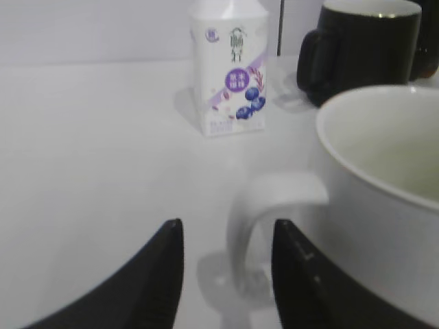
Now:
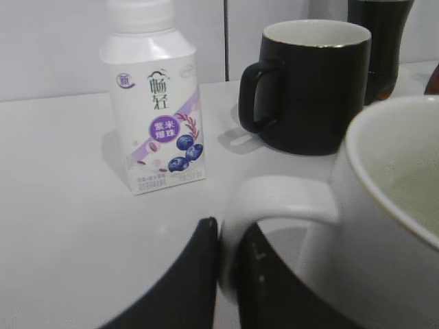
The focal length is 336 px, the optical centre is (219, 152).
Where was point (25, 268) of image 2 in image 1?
[126, 179]
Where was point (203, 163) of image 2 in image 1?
[263, 115]
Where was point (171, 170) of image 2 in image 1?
[237, 117]
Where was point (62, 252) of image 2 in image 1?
[154, 171]
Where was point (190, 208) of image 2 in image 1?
[253, 149]
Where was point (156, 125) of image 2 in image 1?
[231, 75]
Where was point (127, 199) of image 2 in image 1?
[200, 140]
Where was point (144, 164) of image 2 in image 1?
[217, 110]
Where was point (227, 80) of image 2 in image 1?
[278, 55]
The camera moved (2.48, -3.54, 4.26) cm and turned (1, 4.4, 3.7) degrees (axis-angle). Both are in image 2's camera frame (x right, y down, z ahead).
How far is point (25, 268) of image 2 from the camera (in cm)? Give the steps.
In image 1: (126, 179)
Lens distortion: small
Without the rotation = (126, 179) rotated by (-1, -4.4, -3.7) degrees = (100, 193)
Disparity in x = 100 - 25 = 75 px
Pixels from centre = 100 - 219 = -119 px
Depth = (focal length * move right - pixels from centre * move ahead) / disparity = (336 * 2.48 - (-119) * 4.26) / 75 = (833.28 - (-506.94)) / 75 = 1340.22 / 75 = 17.9 cm
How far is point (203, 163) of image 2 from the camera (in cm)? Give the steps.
In image 1: (263, 115)
Lens distortion: small
Without the rotation = (263, 115) rotated by (-1, -4.4, -3.7) degrees = (235, 119)
Disparity in y = 119 - 163 = -44 px
Pixels from centre = 119 - 152 = -33 px
Depth = (focal length * move down - pixels from centre * move ahead) / disparity = (336 * (-3.54) - (-33) * 4.26) / (-44) = (-1189.44 - (-140.58)) / (-44) = -1048.86 / (-44) = 23.8 cm
